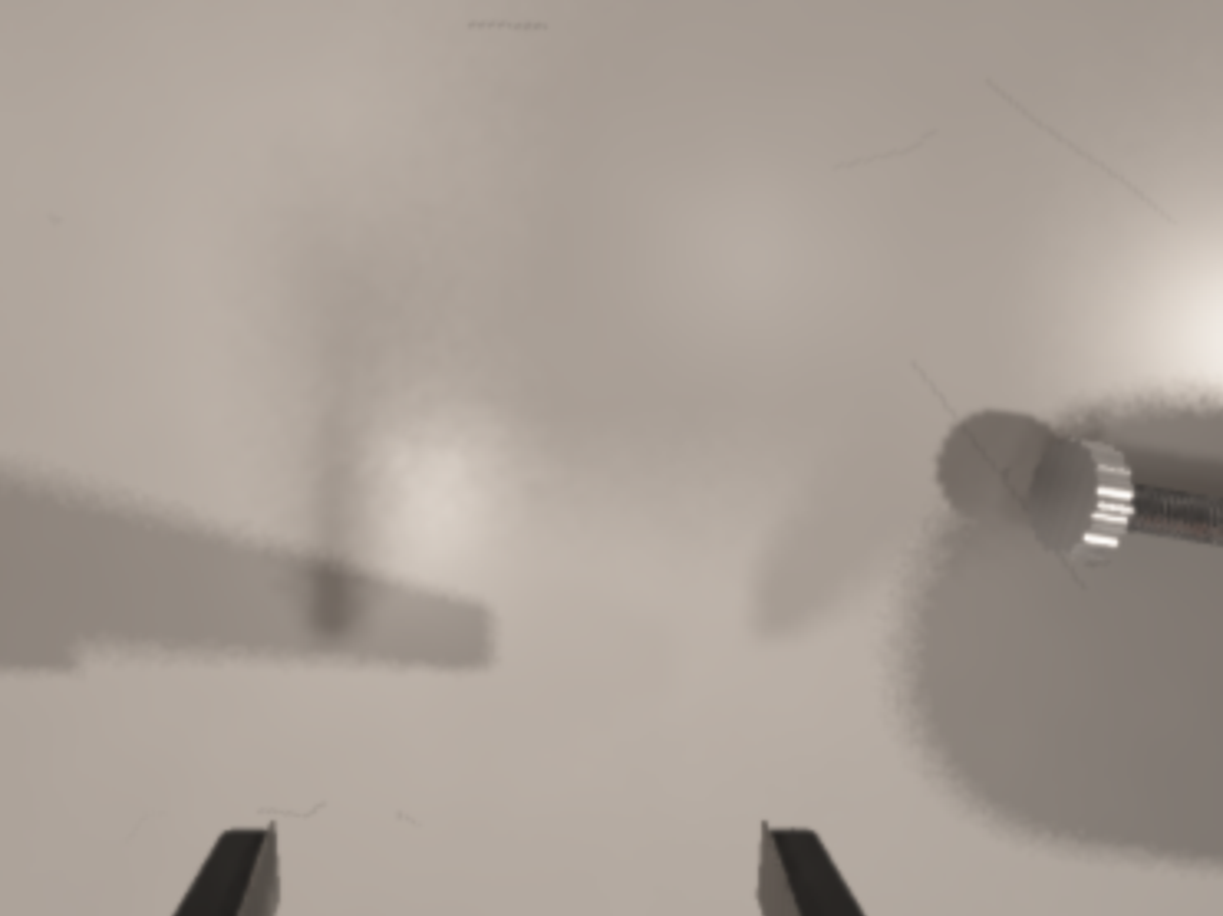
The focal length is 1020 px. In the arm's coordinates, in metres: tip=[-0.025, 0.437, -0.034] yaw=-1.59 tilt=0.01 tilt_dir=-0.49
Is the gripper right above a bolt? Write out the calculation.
Bolt: pixel (1102, 495)
Spot straight below the gripper: (516, 680)
Gap right in the picture ~ 0.089 m
Gap up in the picture ~ 0.042 m
Picture right, in the arm's axes = (cos(yaw), sin(yaw)) = (cos(-1.59), sin(-1.59)) = (-0.019, -1.000)
Picture up, in the arm's axes = (-sin(yaw), cos(yaw)) = (1.000, -0.019)
Move = gap right * picture right + gap up * picture up = 0.089 * (-0.019, -1.000) + 0.042 * (1.000, -0.019) = (0.040, -0.090) m
Target = tip + move = (-0.025, 0.437) + (0.040, -0.090) = (0.015, 0.347) m
Length of the move = sqrt(0.040**2 + (-0.090)**2) = 0.098 m
Lined up (within 0.02 m)? 0.098 >= 0.02, so no
